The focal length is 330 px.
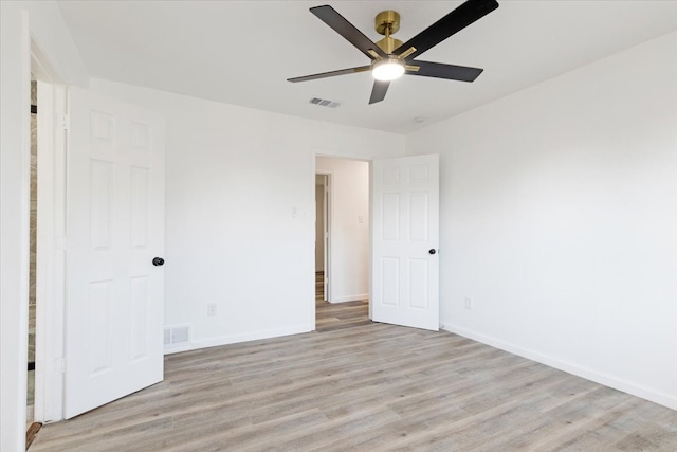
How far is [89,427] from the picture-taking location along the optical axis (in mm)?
2014

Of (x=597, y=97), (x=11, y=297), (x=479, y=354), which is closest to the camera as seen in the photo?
(x=11, y=297)

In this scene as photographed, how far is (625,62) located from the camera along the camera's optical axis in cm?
244

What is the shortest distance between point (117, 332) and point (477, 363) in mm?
2898

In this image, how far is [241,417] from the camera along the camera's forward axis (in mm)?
2127

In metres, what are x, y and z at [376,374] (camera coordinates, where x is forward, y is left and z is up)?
(2.75, -0.31, -1.22)

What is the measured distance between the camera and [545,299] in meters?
2.96

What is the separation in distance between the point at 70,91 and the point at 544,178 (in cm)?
366

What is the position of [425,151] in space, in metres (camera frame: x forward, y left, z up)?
(4.28, -1.12, 0.95)

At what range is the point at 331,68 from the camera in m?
2.71

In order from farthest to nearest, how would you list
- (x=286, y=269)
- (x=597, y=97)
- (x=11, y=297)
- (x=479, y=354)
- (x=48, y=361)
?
(x=286, y=269)
(x=479, y=354)
(x=597, y=97)
(x=48, y=361)
(x=11, y=297)

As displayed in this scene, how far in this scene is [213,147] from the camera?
133 inches

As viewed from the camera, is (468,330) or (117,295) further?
(468,330)

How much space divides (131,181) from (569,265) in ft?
11.5

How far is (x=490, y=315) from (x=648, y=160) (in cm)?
188

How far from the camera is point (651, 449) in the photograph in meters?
1.83

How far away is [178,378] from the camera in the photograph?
8.73ft

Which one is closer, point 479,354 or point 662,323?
point 662,323

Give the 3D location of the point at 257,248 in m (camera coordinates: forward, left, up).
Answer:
(3.60, 0.87, -0.24)

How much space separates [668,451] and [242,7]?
11.3ft

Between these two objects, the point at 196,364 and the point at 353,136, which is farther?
the point at 353,136

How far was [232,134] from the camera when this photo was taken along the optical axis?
3.47 m

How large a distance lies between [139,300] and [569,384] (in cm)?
332
